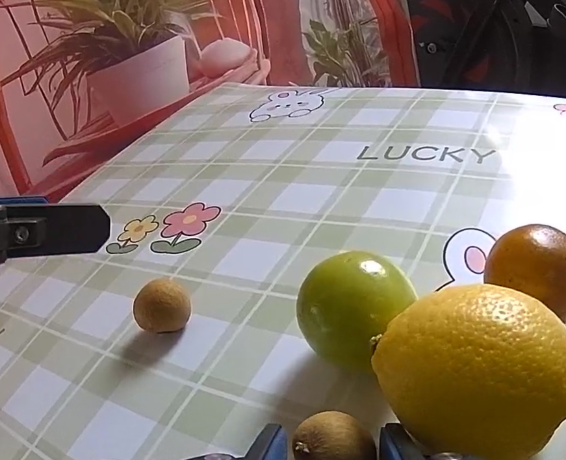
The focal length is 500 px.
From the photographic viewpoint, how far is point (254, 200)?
0.33 meters

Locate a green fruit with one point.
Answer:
[353,309]

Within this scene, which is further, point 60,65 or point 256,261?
point 60,65

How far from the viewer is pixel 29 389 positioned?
241mm

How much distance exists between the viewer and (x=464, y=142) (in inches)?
12.97

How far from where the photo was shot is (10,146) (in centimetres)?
55.9

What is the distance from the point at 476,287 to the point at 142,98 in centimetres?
58.6

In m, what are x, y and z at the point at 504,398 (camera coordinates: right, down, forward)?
(0.057, 0.042, 0.117)

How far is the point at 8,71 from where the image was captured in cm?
53.0

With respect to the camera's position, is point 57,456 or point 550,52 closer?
point 57,456

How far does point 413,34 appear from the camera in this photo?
1.20 meters

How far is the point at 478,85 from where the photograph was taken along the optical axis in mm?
1129

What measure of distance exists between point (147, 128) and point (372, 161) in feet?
1.35

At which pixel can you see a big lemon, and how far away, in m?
(478, 372), 0.121 m

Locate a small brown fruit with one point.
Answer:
(335,450)

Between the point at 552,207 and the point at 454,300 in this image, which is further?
the point at 552,207

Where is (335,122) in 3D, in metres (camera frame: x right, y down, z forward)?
(0.041, -0.087, 0.406)

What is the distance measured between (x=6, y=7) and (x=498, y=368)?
62.5 centimetres

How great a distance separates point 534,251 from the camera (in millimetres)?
172

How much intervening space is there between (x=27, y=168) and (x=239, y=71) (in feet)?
1.05
